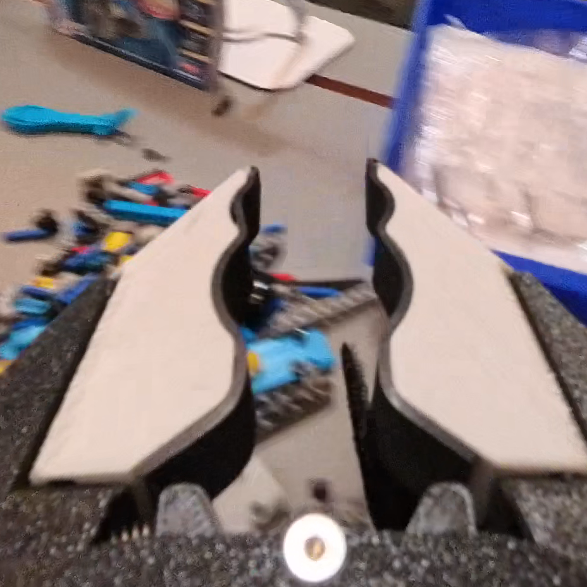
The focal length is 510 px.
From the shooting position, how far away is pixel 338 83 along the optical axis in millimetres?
461

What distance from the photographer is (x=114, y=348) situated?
8.2 cm

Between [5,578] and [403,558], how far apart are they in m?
0.041

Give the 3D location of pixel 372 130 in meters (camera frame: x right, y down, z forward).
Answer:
(0.068, -0.143, 0.419)

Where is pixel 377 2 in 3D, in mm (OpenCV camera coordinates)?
(376, -1308, 2086)

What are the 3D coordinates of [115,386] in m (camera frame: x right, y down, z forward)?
(-0.025, 0.012, 0.077)

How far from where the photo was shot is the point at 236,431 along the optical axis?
7.6cm

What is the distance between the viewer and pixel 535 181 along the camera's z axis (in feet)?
1.013

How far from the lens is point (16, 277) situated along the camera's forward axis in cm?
29.7

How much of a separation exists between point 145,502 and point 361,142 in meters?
0.377

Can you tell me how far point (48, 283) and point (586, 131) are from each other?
1.132ft

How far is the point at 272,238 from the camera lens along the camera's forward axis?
325 mm

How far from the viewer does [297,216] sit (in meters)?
0.347

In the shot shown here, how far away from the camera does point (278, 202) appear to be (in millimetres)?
354

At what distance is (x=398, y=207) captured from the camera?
4.35 inches
